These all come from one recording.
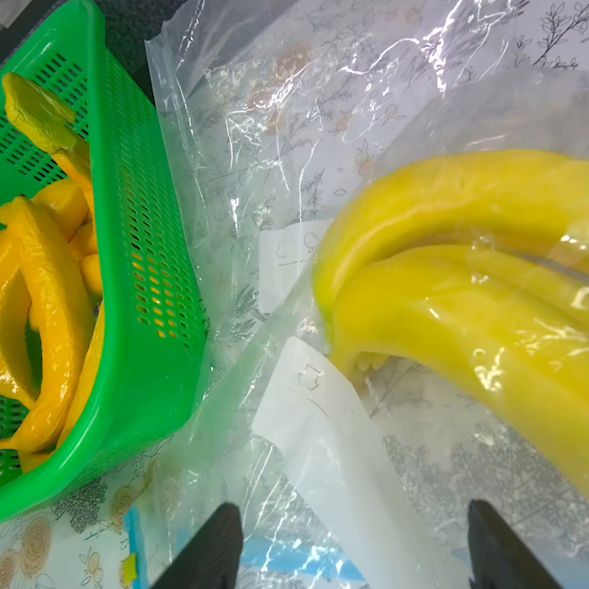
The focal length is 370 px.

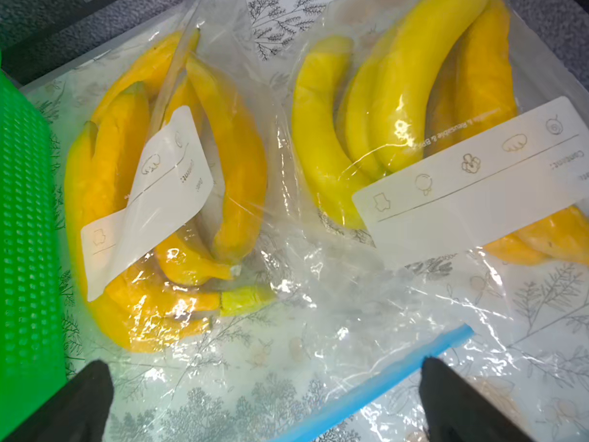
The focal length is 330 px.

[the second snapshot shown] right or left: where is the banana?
right
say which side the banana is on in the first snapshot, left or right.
right
